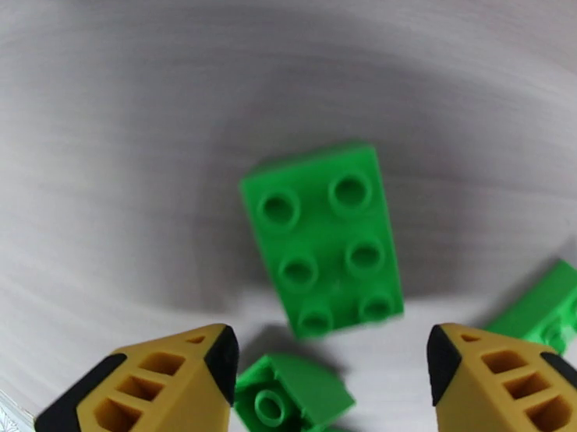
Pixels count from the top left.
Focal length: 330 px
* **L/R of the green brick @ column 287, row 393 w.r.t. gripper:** Left
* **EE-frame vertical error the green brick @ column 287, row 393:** Down by 1.4 cm
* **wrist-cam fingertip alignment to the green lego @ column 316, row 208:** Left by 0.3 cm; up by 4.8 cm
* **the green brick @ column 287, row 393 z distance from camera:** 8.8 cm
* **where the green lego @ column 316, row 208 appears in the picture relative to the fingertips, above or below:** Above
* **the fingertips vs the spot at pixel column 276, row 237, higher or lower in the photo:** Lower
